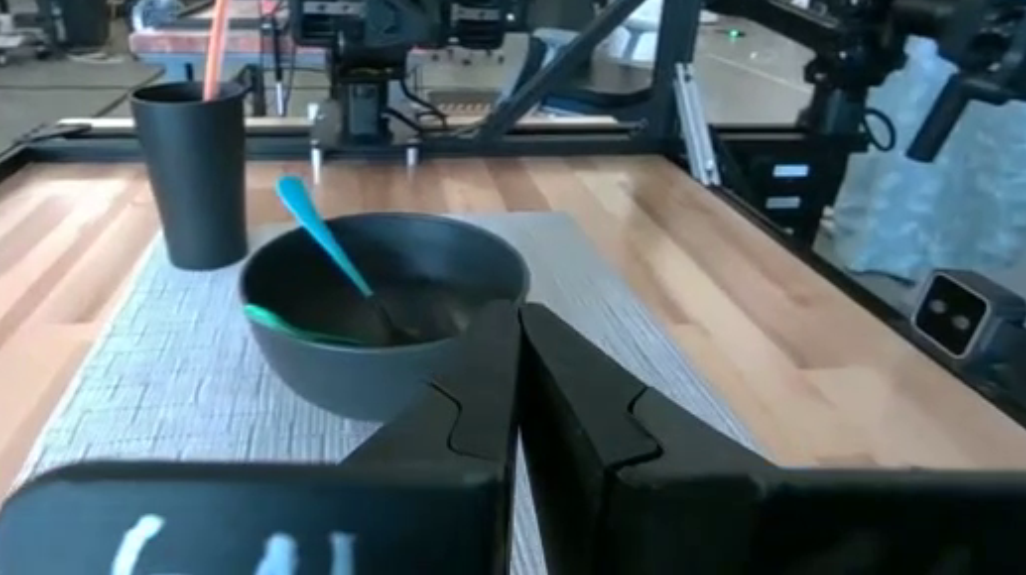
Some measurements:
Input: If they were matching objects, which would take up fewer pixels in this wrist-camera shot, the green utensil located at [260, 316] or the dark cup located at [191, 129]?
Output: the dark cup
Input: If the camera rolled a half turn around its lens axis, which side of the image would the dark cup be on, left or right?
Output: right
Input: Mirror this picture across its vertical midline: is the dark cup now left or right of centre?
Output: right
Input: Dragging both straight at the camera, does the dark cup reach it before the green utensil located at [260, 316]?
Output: no
